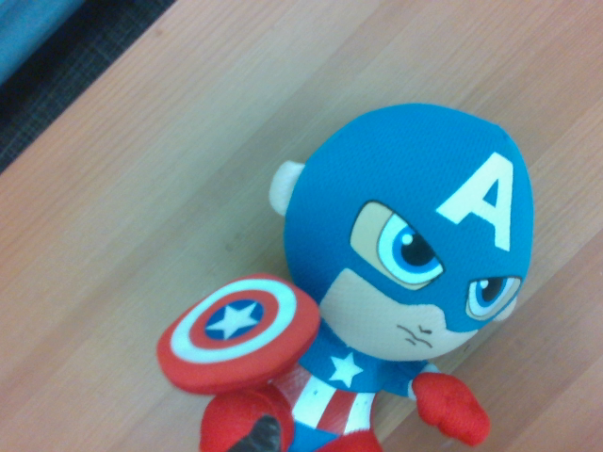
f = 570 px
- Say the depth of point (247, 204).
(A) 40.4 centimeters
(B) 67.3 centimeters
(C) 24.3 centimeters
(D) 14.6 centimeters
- (C) 24.3 centimeters
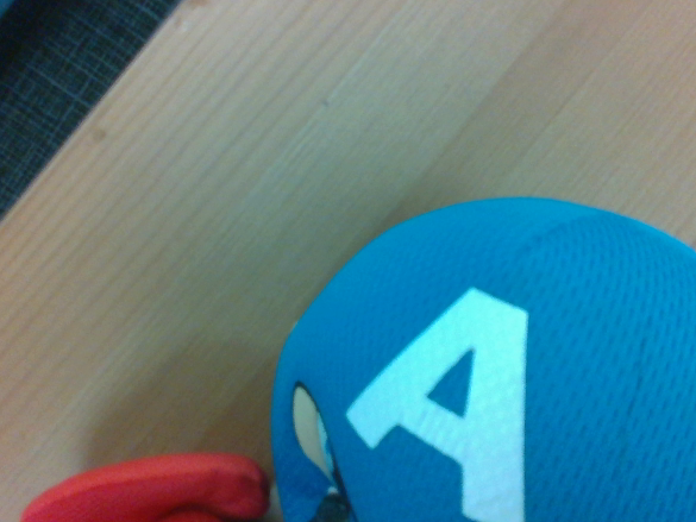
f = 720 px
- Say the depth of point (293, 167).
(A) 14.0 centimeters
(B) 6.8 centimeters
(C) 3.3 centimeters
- (A) 14.0 centimeters
